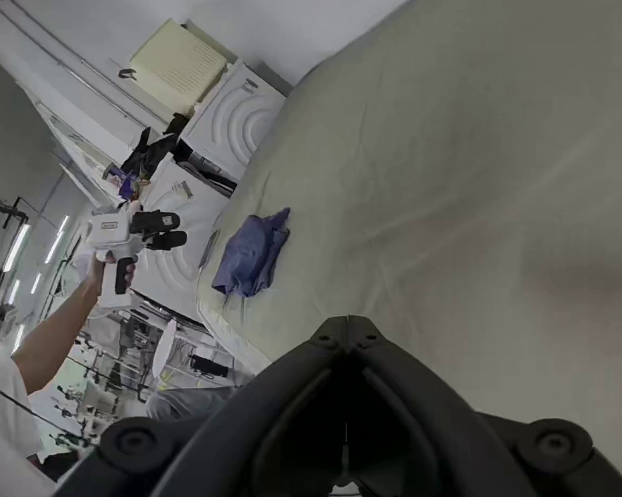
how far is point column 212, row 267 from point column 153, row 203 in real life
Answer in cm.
The distance is about 50.4 centimeters.
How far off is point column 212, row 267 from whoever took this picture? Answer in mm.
That's 914 millimeters.
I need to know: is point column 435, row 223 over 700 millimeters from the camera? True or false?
False
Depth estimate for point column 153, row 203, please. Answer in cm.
Depth: 117.5 centimeters.
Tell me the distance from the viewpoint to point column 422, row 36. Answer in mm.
Depth: 522 millimeters.
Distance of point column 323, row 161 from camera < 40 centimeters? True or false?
False
